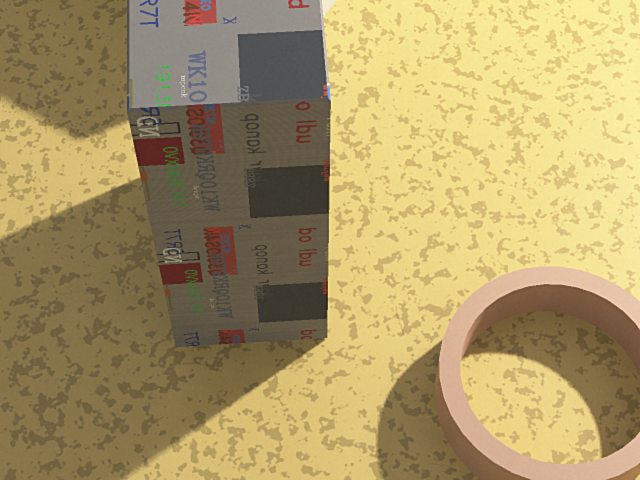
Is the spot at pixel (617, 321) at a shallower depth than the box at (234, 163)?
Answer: No
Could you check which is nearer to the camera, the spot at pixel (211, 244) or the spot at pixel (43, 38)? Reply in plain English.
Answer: Of the two, the spot at pixel (211, 244) and the spot at pixel (43, 38), the one nearest the camera is the spot at pixel (211, 244).
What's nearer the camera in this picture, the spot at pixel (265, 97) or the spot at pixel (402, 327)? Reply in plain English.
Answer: Of the two, the spot at pixel (265, 97) and the spot at pixel (402, 327), the one nearest the camera is the spot at pixel (265, 97).
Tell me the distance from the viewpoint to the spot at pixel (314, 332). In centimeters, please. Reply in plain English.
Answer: The spot at pixel (314, 332) has a depth from the camera of 55.6 centimeters.
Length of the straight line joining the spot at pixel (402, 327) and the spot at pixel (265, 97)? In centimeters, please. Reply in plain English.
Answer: The Euclidean distance from the spot at pixel (402, 327) to the spot at pixel (265, 97) measures 17.5 centimeters.
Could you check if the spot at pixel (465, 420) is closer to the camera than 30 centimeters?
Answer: No
